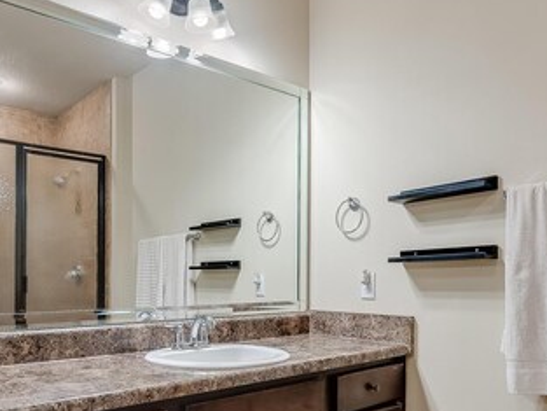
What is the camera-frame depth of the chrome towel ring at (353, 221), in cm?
222.5
